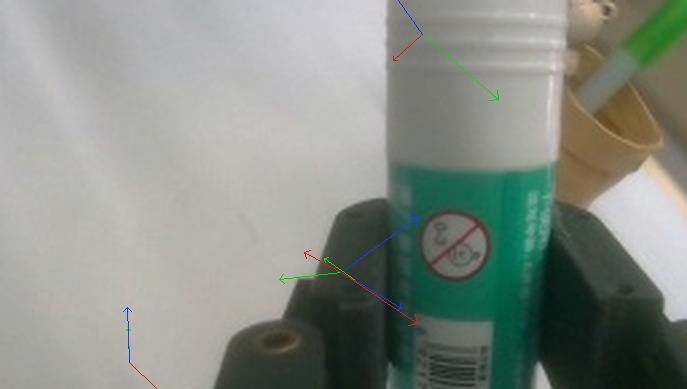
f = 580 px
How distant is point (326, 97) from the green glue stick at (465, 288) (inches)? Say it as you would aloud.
Nine inches
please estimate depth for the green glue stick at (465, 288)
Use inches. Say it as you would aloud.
Three inches
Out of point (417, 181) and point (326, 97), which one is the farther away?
Point (326, 97)
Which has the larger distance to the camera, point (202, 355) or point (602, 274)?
Point (202, 355)
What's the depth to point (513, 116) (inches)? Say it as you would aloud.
Three inches
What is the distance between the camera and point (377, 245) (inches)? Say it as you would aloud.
Three inches
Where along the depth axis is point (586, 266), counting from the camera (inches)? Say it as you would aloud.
Three inches
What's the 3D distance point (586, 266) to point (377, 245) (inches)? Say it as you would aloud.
One inch
